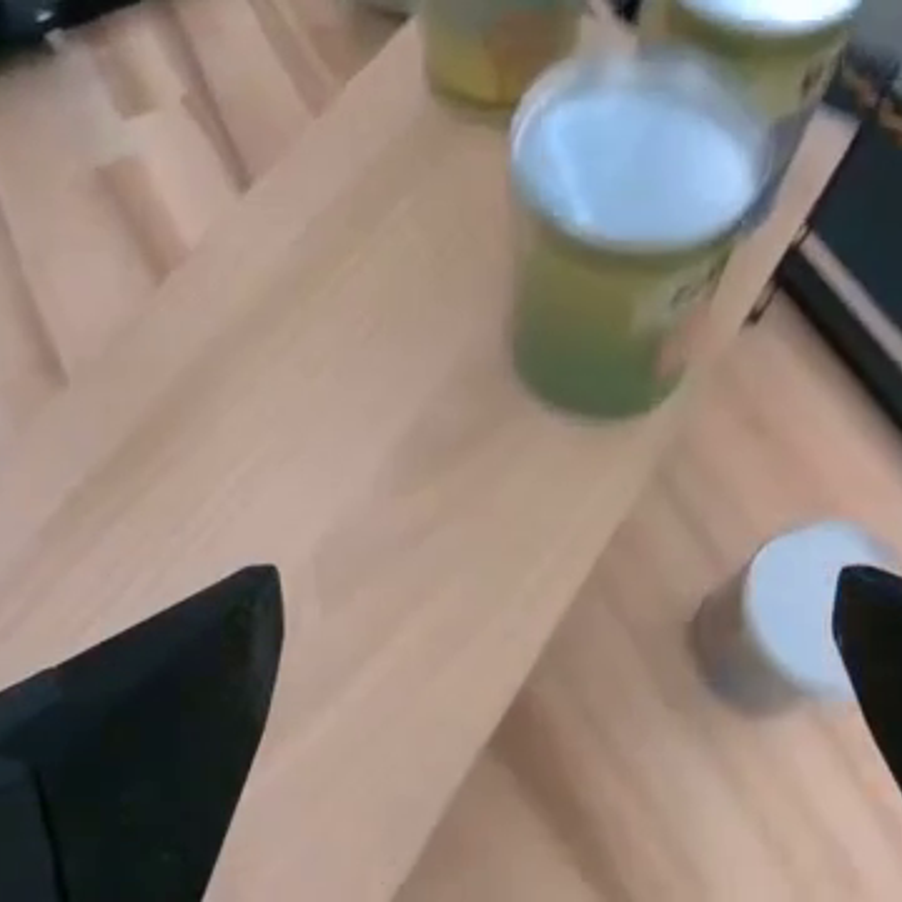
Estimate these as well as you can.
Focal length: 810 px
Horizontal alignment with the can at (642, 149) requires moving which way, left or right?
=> Right
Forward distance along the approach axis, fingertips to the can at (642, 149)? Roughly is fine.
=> 13cm
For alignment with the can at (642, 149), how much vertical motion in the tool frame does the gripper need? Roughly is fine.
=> 6cm up
